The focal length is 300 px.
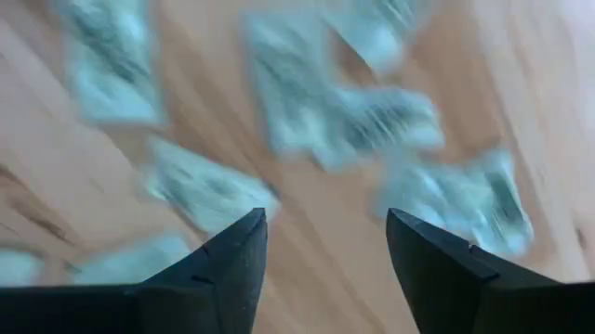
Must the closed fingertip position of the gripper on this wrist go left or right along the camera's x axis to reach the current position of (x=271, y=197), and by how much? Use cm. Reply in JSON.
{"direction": "left", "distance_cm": 2.6}

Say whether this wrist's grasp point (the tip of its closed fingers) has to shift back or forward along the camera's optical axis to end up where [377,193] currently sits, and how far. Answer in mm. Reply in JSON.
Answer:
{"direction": "forward", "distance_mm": 51}

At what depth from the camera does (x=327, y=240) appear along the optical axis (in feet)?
0.541

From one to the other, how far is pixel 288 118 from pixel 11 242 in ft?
0.476

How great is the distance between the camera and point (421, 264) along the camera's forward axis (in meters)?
0.082

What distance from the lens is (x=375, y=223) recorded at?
16.5cm

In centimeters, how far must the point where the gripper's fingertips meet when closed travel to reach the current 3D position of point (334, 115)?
5.7

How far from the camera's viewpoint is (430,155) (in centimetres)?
15.8

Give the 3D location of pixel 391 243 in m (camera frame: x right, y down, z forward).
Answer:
(0.030, 0.025, 0.102)

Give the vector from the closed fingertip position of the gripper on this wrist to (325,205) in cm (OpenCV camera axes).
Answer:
(0.2, 0.1, 4.9)

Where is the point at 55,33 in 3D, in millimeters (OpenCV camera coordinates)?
(-100, -54, 121)

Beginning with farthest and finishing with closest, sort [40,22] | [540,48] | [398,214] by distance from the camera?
[540,48] → [40,22] → [398,214]

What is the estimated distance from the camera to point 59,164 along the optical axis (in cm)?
13.6

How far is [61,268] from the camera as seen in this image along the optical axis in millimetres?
151

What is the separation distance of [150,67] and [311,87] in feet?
0.231

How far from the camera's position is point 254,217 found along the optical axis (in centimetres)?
9.8

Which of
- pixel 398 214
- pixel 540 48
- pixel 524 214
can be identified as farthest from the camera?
pixel 524 214

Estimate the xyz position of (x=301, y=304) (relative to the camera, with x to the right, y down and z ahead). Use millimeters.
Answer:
(0, 79, 175)

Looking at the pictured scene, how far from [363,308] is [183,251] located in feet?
0.356

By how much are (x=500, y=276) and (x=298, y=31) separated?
117 millimetres

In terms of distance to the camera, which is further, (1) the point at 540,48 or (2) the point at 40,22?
(1) the point at 540,48

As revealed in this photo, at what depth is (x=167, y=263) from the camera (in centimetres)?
15.7

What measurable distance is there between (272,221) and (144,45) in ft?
0.323

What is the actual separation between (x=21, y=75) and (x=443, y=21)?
18.4 cm

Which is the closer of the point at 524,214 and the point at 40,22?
the point at 40,22

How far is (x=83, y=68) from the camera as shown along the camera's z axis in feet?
0.407

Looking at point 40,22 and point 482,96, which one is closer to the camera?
point 40,22
